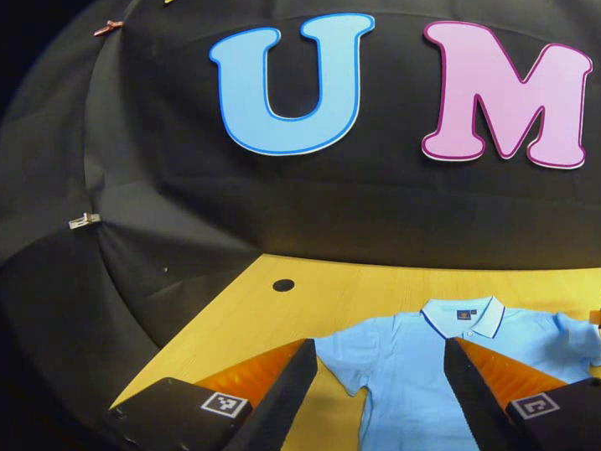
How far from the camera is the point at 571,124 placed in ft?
0.886

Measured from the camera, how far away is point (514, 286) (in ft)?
1.494

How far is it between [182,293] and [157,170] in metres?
0.398

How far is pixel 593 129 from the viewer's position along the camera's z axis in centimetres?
24.7

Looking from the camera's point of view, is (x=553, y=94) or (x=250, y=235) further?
(x=250, y=235)

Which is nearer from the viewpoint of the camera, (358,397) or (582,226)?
(358,397)

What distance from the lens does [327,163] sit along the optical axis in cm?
51.3

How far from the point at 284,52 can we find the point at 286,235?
1.541 ft

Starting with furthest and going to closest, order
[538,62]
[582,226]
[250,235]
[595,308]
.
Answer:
[250,235], [582,226], [595,308], [538,62]

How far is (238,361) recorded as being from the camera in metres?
0.411

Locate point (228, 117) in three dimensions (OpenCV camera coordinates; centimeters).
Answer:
(-16.9, -25.3, 52.2)

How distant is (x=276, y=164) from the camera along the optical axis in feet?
1.811

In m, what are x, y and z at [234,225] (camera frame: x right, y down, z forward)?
(-0.179, 0.002, 0.706)

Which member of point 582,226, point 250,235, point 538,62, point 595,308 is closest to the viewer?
point 538,62

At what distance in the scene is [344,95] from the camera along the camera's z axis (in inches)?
16.61

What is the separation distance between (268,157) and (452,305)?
1.677ft

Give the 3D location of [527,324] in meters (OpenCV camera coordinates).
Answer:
(0.402, 0.222, 0.332)

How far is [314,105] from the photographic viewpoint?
1.480 feet

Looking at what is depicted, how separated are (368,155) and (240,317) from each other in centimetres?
44.9

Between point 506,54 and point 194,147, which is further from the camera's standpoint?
point 194,147

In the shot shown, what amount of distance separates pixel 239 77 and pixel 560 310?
87.1 centimetres

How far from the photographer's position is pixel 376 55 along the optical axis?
36.7cm

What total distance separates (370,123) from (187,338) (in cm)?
58.9
